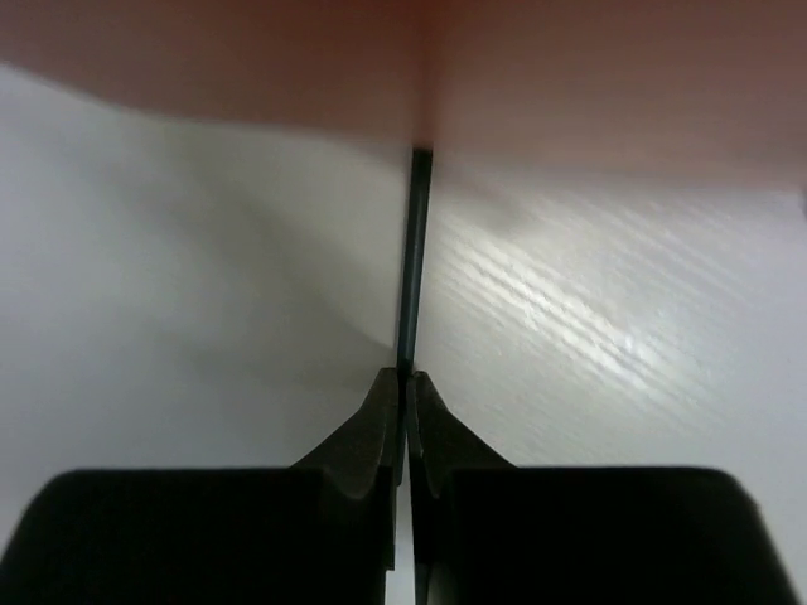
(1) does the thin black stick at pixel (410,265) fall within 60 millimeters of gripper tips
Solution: Yep.
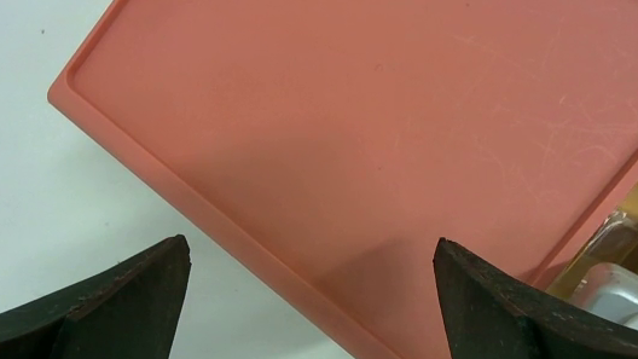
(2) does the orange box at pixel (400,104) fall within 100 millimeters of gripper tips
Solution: Yep.
